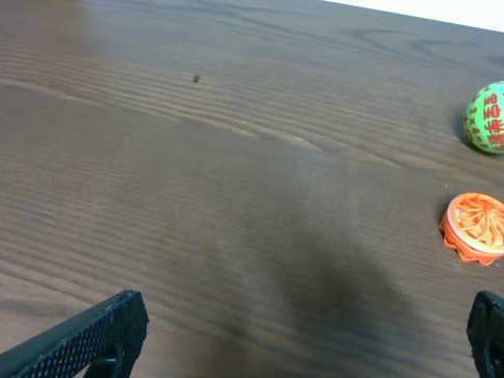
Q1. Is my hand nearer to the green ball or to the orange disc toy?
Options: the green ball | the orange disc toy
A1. the orange disc toy

